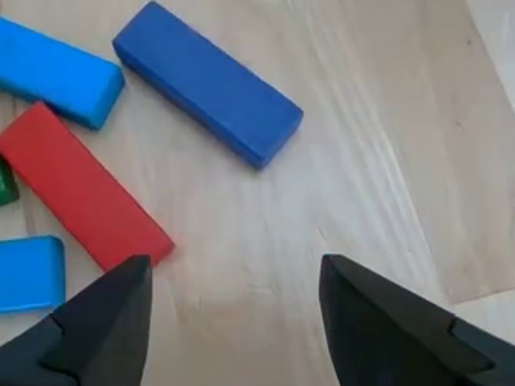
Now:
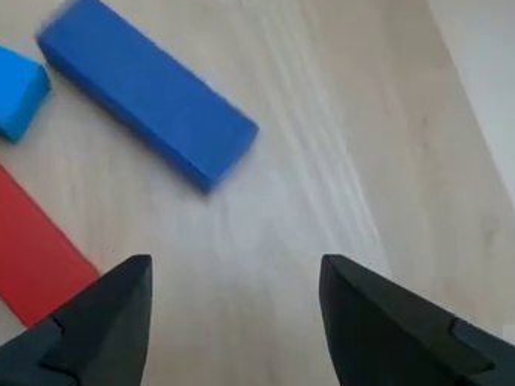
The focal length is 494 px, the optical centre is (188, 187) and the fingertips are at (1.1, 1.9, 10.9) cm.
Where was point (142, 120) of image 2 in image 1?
[202, 108]
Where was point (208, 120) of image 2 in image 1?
[258, 107]
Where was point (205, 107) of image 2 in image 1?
[256, 95]
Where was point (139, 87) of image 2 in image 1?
[199, 80]
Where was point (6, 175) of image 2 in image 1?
[92, 157]
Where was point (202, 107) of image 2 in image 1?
[254, 95]
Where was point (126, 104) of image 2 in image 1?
[189, 95]
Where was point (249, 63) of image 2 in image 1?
[295, 56]
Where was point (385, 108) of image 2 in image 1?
[419, 91]
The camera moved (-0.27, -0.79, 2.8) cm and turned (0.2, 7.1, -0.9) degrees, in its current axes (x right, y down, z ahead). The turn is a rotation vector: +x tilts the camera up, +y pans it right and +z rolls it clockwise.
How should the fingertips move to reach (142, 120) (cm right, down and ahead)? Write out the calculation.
Same point in image 1: (202, 108)
Lens distortion: small
Corrected for the turn = (202, 108) rotated by (-0.2, -7.1, 0.9) degrees = (142, 109)
Shift in y = 109 − 120 = -11 px
Pixels from centre = 109 − 187 = -78 px
Depth = (focal length × move down − pixels from centre × move ahead) ÷ shift = (494 × (-0.79) − (-78) × 2.8) ÷ (-11) = (-390.26 − (-218.4)) ÷ (-11) = -171.86 ÷ (-11) = 15.6 cm
Right of the camera = (x − centre x) × depth ÷ focal length = (142 − 188) × 15.6 ÷ 494 = -1.5 cm
Down from the camera = (y − centre y) × depth ÷ focal length = (120 − 187) × 15.6 ÷ 494 = -2.1 cm
Offset = (right, down, depth) − fingertips = (-1.5, -2.1, 15.6) − (1.1, 1.9, 10.9) = (-2.6, -4.0, 4.7) cm
If I closed now, would that point be between the fingertips? no
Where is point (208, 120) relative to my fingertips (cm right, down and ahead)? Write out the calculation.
Same point in image 1: (258, 107)
Lens distortion: small
Corrected for the turn = (258, 107) rotated by (-0.2, -7.1, 0.9) degrees = (198, 110)
Shift in x = 198 − 208 = -10 px
Pixels from centre = 198 − 188 = 10 px
Depth = (focal length × move right − pixels from centre × move ahead) ÷ shift = (494 × (-0.27) − 10 × 2.8) ÷ (-10) = (-133.38 − 28) ÷ (-10) = -161.38 ÷ (-10) = 16.1 cm
Right of the camera = (x − centre x) × depth ÷ focal length = (208 − 188) × 16.1 ÷ 494 = 0.7 cm
Down from the camera = (y − centre y) × depth ÷ focal length = (120 − 187) × 16.1 ÷ 494 = -2.2 cm
Offset = (right, down, depth) − fingertips = (0.7, -2.2, 16.1) − (1.1, 1.9, 10.9) = (-0.4, -4.1, 5.2) cm
If I closed now, would that point be between the fingertips? no
